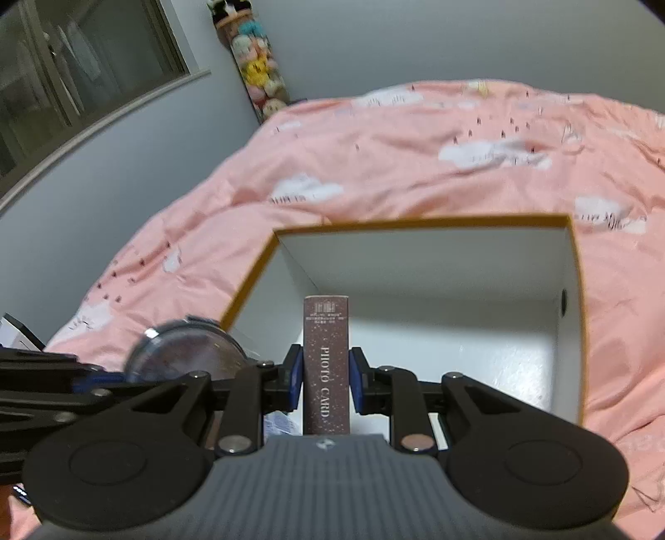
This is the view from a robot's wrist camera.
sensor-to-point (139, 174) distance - 1348 millimetres
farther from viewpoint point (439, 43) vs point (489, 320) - point (439, 43)
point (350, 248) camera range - 315 millimetres
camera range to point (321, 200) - 520 millimetres
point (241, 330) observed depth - 309 millimetres
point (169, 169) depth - 1520 millimetres
